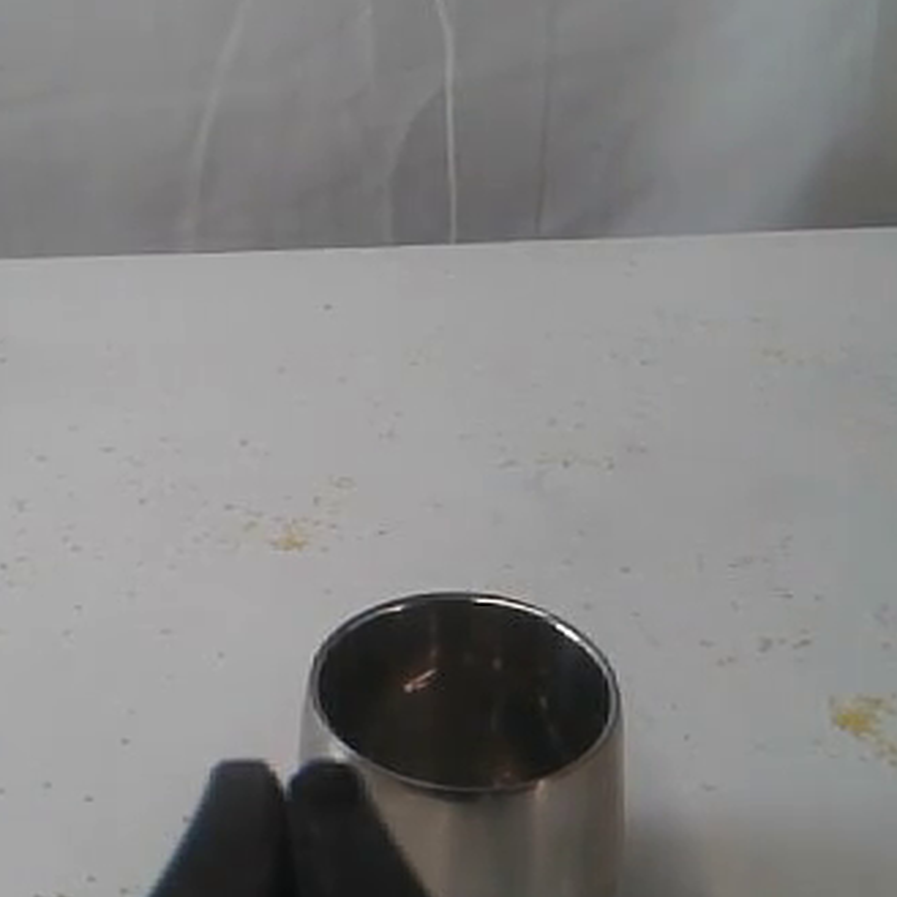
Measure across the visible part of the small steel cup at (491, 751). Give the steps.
Physical size: about 8.4 cm
Endpoints: (368, 611), (613, 889)
Size in the image = sqrt((613 - 368)^2 + (889 - 611)^2) = 371 px
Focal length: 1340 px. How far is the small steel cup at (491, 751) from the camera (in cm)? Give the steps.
Depth = focal length * physical size / size in the image = 1340 * 8.4 / 371 = 30.3 cm
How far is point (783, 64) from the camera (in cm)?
72.7
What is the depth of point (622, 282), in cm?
67.1
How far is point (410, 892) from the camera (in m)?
0.09
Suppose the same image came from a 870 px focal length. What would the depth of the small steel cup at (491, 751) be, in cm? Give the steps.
Depth = focal length * physical size / size in the image = 870 * 8.4 / 371 = 19.7 cm
